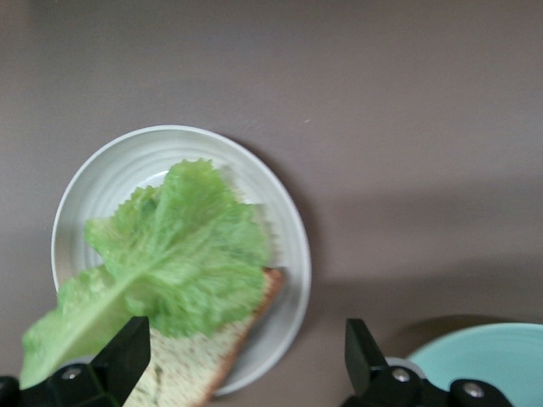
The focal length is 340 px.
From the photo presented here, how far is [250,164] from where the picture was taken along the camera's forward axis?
0.23 meters

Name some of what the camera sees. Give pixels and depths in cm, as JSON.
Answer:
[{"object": "plate", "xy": [99, 181], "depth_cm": 26.2}]

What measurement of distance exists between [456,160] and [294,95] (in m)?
0.12

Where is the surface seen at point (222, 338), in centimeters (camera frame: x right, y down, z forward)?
(-3.4, 9.3, 23.0)

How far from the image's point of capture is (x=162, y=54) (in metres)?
0.26

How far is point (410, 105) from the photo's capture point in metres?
0.23

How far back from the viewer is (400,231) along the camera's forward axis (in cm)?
23.6

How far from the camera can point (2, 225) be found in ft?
0.98

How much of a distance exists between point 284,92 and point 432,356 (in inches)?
8.23

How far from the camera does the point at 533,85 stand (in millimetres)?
215

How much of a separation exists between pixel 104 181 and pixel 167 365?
0.479 ft

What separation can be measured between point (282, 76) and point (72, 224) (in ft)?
0.67

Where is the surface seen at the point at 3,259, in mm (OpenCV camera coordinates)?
(-244, 51, 301)

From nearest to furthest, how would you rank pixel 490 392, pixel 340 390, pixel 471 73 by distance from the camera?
1. pixel 490 392
2. pixel 471 73
3. pixel 340 390

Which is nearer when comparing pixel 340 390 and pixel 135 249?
pixel 135 249

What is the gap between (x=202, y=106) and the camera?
0.26 meters

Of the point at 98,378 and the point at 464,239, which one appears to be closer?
the point at 98,378

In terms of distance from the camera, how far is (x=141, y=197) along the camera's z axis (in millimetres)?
237
